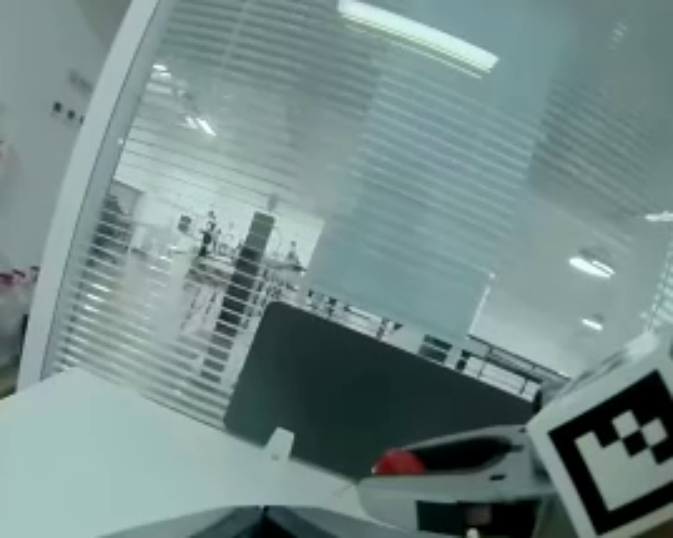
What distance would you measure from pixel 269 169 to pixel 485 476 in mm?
571

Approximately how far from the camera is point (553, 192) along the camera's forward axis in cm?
68.4

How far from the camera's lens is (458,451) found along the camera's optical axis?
0.244 metres

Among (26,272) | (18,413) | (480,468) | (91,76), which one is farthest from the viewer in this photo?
(91,76)

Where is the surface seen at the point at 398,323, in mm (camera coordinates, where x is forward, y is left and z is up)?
(672, -110, -94)

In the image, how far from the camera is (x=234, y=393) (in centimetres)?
57.1

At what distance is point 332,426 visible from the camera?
0.587 m

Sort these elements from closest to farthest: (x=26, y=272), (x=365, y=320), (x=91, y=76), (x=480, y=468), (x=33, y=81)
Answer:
(x=480, y=468), (x=365, y=320), (x=33, y=81), (x=26, y=272), (x=91, y=76)

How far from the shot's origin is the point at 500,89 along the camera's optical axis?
2.192 feet

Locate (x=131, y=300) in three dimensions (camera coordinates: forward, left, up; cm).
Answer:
(60.9, 36.4, -5.1)

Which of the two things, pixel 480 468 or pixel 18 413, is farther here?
pixel 18 413

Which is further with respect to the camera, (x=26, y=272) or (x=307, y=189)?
(x=26, y=272)

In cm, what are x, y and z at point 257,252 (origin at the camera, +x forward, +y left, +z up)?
(64.0, 13.4, 3.0)

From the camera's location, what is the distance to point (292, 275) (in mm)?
651

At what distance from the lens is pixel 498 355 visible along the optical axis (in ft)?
2.254

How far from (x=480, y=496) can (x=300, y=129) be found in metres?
0.607

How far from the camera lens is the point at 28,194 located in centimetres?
163.0

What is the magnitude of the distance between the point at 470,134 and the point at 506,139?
68 mm

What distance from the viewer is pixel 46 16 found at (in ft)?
4.477

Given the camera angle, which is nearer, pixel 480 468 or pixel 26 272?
pixel 480 468

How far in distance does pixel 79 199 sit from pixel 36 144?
5.311 feet

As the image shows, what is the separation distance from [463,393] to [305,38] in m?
0.664

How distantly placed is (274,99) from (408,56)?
0.249 metres
